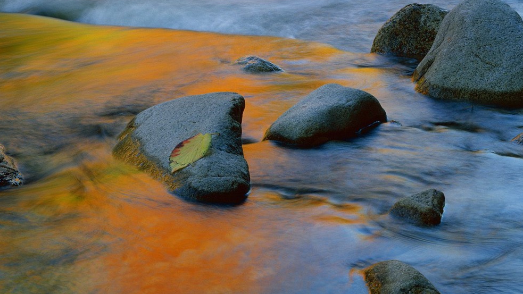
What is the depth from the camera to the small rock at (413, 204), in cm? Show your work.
Edge pixels: (390, 209), (443, 209)
True span across the line of sight ≈ 23.3 cm
Apparent span = 443 - 390 = 53 px
Focal length ≈ 590 px
Distance = focal length · true span / apparent span = 590 · 23.3 / 53 = 259.4 cm
